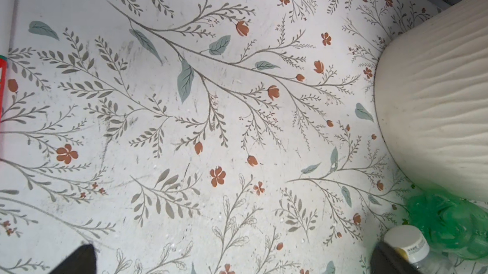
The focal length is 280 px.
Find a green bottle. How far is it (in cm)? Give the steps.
Pixel: (466, 230)
Edges: (453, 253), (473, 203)
Apparent size = sqrt((473 - 453)**2 + (253 - 203)**2) = 54 px
Actual size ~ 5.8 cm
Depth = focal length * actual size / apparent size = 280 * 5.8 / 54 = 30.1 cm
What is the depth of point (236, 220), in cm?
26.2
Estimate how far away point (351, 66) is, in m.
0.359
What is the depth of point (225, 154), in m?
0.270
